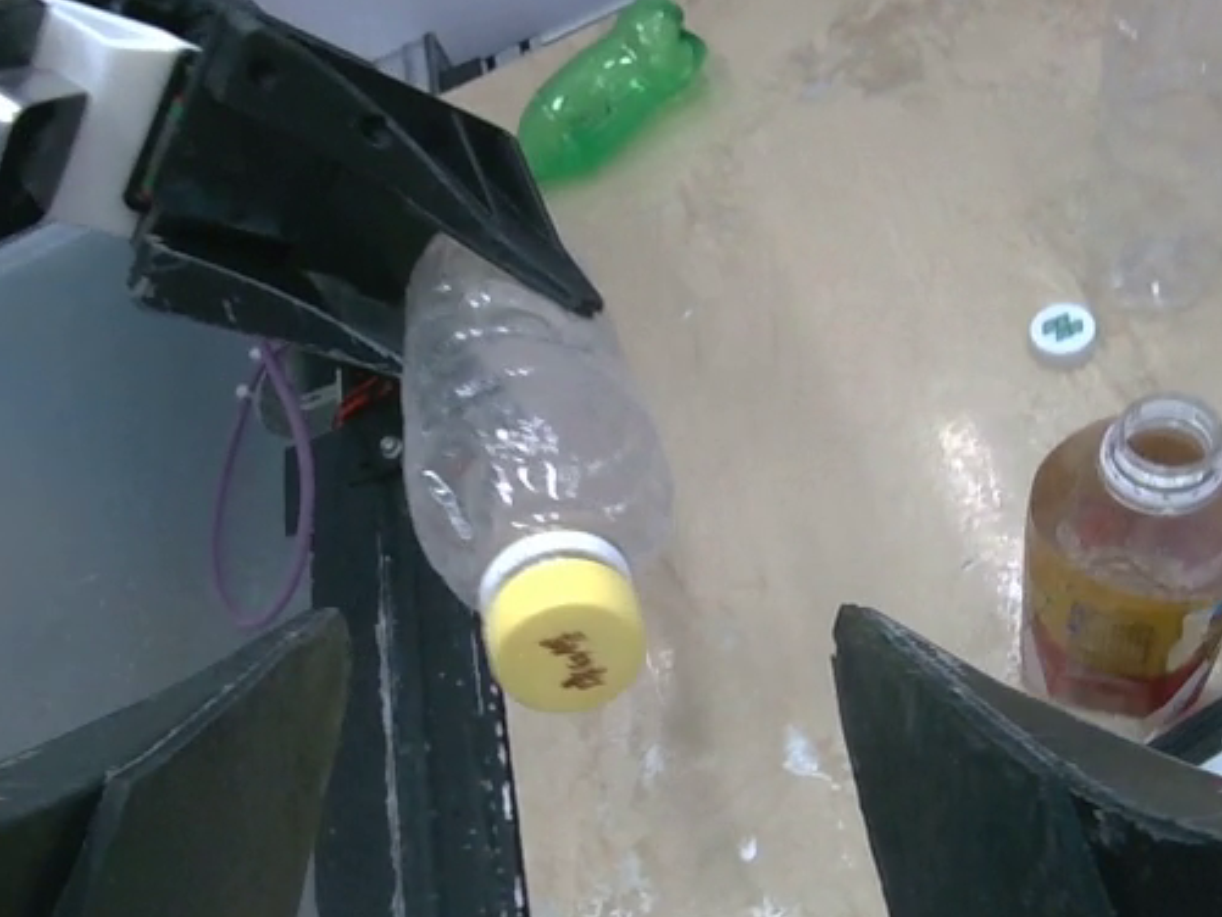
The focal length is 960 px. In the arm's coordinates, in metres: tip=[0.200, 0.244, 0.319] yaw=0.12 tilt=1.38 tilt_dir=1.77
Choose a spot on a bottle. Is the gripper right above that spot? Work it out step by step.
Bottle: pixel (537, 474)
Where the gripper would land: (860, 873)
Error right in the picture ≈ -0.021 m
Error up in the picture ≈ 0.045 m
Picture right, in the arm's axes = (cos(yaw), sin(yaw)) = (cos(0.12), sin(0.12)) = (0.993, 0.120)
Picture up, in the arm's axes = (-sin(yaw), cos(yaw)) = (-0.120, 0.993)
Move = error right × picture right + error up × picture up = -0.021 × (0.993, 0.120) + 0.045 × (-0.120, 0.993) = (-0.026, 0.042) m
New position = tip + move = (0.200, 0.244) + (-0.026, 0.042) = (0.174, 0.286) m
Length of the move = √((-0.026)² + 0.042²) = 0.049 m
Lined up (within 0.02 m)? 0.049 ≥ 0.02, so no
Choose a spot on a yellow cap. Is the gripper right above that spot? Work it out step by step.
Yellow cap: pixel (564, 620)
Where the gripper would land: (860, 873)
Error right in the picture ≈ -0.012 m
Error up in the picture ≈ 0.009 m
Picture right, in the arm's axes = (cos(yaw), sin(yaw)) = (cos(0.12), sin(0.12)) = (0.993, 0.120)
Picture up, in the arm's axes = (-sin(yaw), cos(yaw)) = (-0.120, 0.993)
Move = error right × picture right + error up × picture up = -0.012 × (0.993, 0.120) + 0.009 × (-0.120, 0.993) = (-0.013, 0.007) m
New position = tip + move = (0.200, 0.244) + (-0.013, 0.007) = (0.187, 0.251) m
Length of the move = √((-0.013)² + 0.007²) = 0.015 m
Lined up (within 0.02 m)? 0.015 < 0.02, so yes
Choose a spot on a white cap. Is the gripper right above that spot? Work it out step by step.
White cap: pixel (1062, 332)
Where the gripper would land: (860, 873)
Error right in the picture ≈ 0.126 m
Error up in the picture ≈ 0.236 m
Picture right, in the arm's axes = (cos(yaw), sin(yaw)) = (cos(0.12), sin(0.12)) = (0.993, 0.120)
Picture up, in the arm's axes = (-sin(yaw), cos(yaw)) = (-0.120, 0.993)
Move = error right × picture right + error up × picture up = 0.126 × (0.993, 0.120) + 0.236 × (-0.120, 0.993) = (0.097, 0.249) m
New position = tip + move = (0.200, 0.244) + (0.097, 0.249) = (0.297, 0.493) m
Length of the move = √(0.097² + 0.249²) = 0.267 m
Lined up (within 0.02 m)? 0.267 ≥ 0.02, so no
